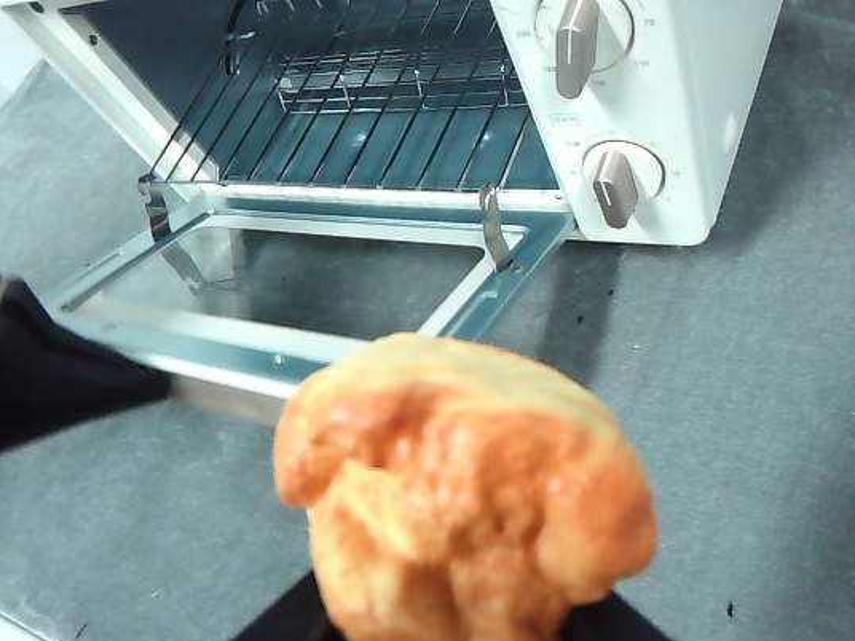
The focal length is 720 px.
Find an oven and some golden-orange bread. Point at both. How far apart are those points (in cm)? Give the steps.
Oven: at (688, 96), depth ≈ 27.6 cm
Golden-orange bread: at (464, 511), depth ≈ 8.0 cm
Difference in the image plane ≈ 15.3 cm
Depth difference = 27.6 - 8.0 = 19.6 cm
Straight-line distance = √(difference in the image plane² + depth difference²) = √(15.3² + 19.6²) = 24.9 cm
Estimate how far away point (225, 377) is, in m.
0.30
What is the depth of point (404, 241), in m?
0.47
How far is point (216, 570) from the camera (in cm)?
39.8
